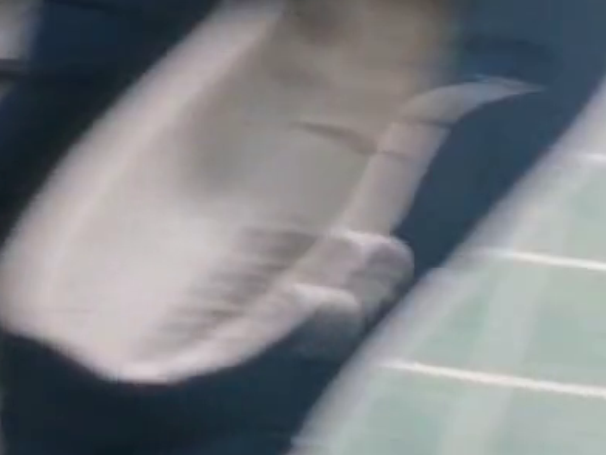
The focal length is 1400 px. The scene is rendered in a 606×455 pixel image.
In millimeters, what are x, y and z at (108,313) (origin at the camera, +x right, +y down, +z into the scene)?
(-40, 18, 285)

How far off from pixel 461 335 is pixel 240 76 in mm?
87

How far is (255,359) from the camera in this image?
0.264 m

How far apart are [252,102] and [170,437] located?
11.3 centimetres

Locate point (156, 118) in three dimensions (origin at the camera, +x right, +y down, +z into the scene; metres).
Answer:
(-0.032, -0.024, 0.307)

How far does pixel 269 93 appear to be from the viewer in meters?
0.362

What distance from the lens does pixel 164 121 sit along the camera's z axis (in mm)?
309

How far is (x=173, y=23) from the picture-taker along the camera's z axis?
33.3cm

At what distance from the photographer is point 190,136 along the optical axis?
329mm

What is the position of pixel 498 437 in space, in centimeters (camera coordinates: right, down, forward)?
(4.7, 5.0, 33.4)

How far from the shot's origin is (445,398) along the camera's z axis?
0.345m

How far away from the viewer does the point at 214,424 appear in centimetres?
27.1

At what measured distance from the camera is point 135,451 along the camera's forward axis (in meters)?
0.272

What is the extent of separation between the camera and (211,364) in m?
0.259
